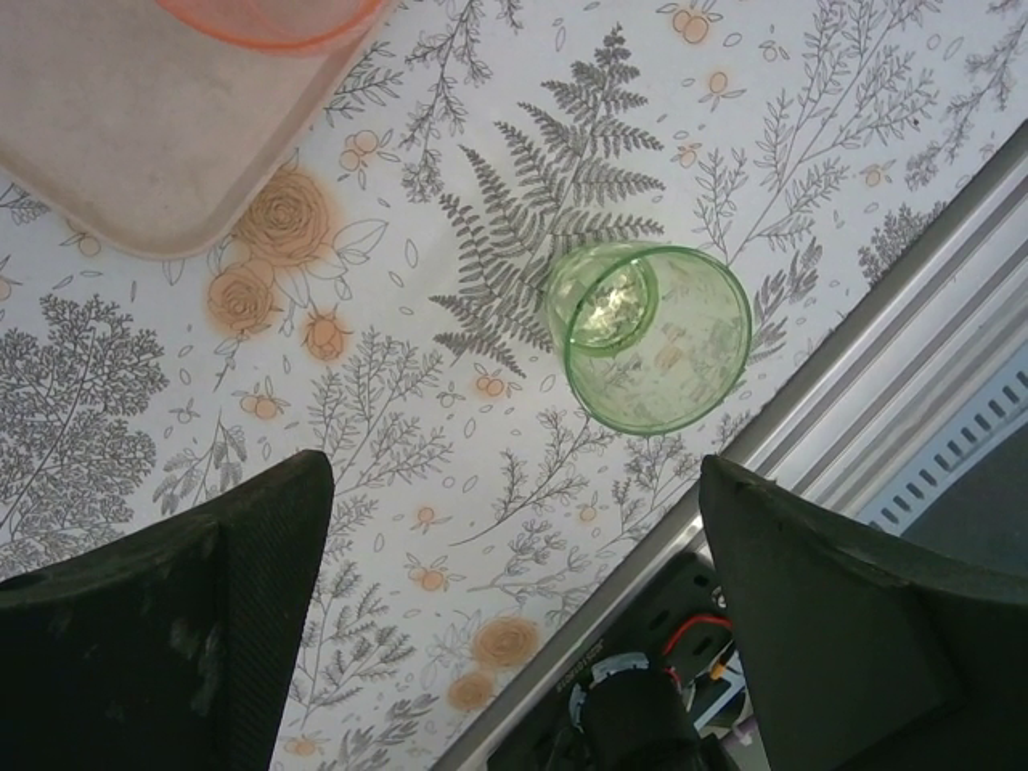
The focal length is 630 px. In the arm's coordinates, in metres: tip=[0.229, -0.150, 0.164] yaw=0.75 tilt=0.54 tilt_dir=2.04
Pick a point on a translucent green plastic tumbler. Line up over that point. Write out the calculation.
Translucent green plastic tumbler: at (651, 325)
Going straight down, the gripper lands at: (461, 312)
Offset right in the image ≈ 0.092 m
Offset up in the image ≈ -0.009 m
Image right, in the arm's axes = (cos(yaw), sin(yaw)) = (cos(0.75), sin(0.75)) = (0.732, 0.682)
Image up, in the arm's axes = (-sin(yaw), cos(yaw)) = (-0.682, 0.732)
Move = offset right · image right + offset up · image up = 0.092 · (0.732, 0.682) + (-0.009) · (-0.682, 0.732) = (0.073, 0.056) m
New position = tip + move = (0.229, -0.150) + (0.073, 0.056) = (0.302, -0.094) m
Length of the move = √(0.073² + 0.056²) = 0.092 m
Lined up to begin with (within 0.02 m)? 0.092 ≥ 0.02, so no
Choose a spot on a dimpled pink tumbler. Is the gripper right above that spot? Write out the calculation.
Dimpled pink tumbler: at (294, 28)
Going straight down, the gripper lands at: (461, 312)
Offset right in the image ≈ -0.062 m
Offset up in the image ≈ 0.117 m
Image right, in the arm's axes = (cos(yaw), sin(yaw)) = (cos(0.75), sin(0.75)) = (0.732, 0.682)
Image up, in the arm's axes = (-sin(yaw), cos(yaw)) = (-0.682, 0.732)
Move = offset right · image right + offset up · image up = -0.062 · (0.732, 0.682) + 0.117 · (-0.682, 0.732) = (-0.125, 0.043) m
New position = tip + move = (0.229, -0.150) + (-0.125, 0.043) = (0.104, -0.107) m
Length of the move = √((-0.125)² + 0.043²) = 0.132 m
Lined up (within 0.02 m)? 0.132 ≥ 0.02, so no
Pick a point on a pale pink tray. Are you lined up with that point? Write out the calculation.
Pale pink tray: at (148, 127)
Going straight down, the gripper lands at: (461, 312)
Offset right in the image ≈ -0.121 m
Offset up in the image ≈ 0.081 m
Image right, in the arm's axes = (cos(yaw), sin(yaw)) = (cos(0.75), sin(0.75)) = (0.732, 0.682)
Image up, in the arm's axes = (-sin(yaw), cos(yaw)) = (-0.682, 0.732)
Move = offset right · image right + offset up · image up = -0.121 · (0.732, 0.682) + 0.081 · (-0.682, 0.732) = (-0.144, -0.023) m
New position = tip + move = (0.229, -0.150) + (-0.144, -0.023) = (0.085, -0.173) m
Length of the move = √((-0.144)² + (-0.023)²) = 0.146 m
Lined up (within 0.02 m)? 0.146 ≥ 0.02, so no
